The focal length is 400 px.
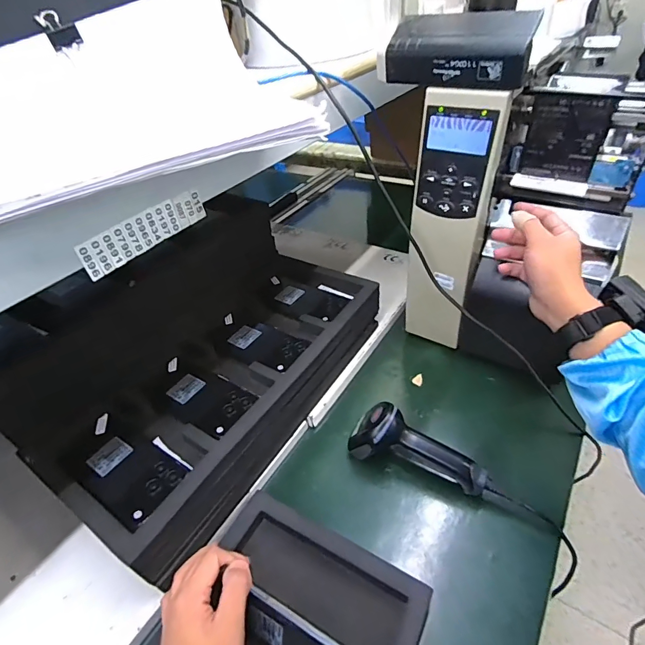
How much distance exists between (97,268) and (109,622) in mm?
361

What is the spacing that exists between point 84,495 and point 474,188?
0.558m

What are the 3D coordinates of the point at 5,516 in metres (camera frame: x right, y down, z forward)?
(-0.413, 0.253, 0.518)

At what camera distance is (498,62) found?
1.350 feet

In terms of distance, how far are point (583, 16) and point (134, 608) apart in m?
0.994

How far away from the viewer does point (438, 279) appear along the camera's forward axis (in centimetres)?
58.2

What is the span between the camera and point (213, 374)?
1.778 ft

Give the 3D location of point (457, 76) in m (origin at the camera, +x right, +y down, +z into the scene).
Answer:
(0.150, -0.272, 0.440)

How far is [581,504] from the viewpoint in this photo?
112.4cm

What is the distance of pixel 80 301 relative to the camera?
54.3 cm

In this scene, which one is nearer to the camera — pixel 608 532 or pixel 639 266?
pixel 608 532

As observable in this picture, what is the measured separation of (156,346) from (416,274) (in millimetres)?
400

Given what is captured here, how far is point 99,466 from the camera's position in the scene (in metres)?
0.445

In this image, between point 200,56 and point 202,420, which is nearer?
point 200,56

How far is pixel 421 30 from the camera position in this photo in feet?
1.495

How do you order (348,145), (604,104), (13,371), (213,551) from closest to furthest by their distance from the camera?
(213,551) → (604,104) → (13,371) → (348,145)

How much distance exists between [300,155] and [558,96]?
1103 millimetres

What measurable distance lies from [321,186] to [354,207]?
13.4 cm

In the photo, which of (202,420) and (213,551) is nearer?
(213,551)

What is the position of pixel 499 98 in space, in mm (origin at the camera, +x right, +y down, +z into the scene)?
(192, -241, 429)

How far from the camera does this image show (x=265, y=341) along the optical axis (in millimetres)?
578

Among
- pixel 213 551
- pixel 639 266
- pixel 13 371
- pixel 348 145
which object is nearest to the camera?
pixel 213 551

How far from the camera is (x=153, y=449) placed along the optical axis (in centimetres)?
45.5
